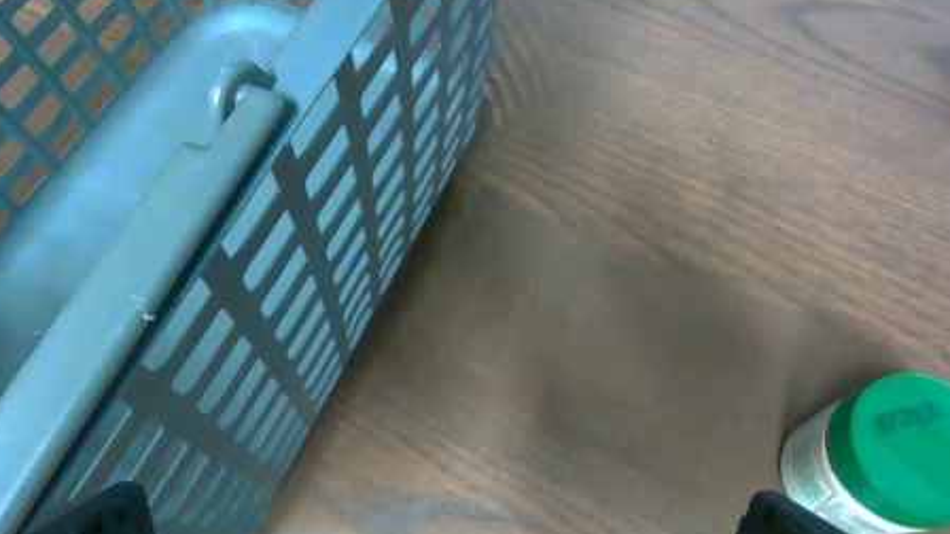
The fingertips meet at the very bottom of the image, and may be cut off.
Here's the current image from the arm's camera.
How far is it from the fingertips to the green-lidded jar in millimeters? 285
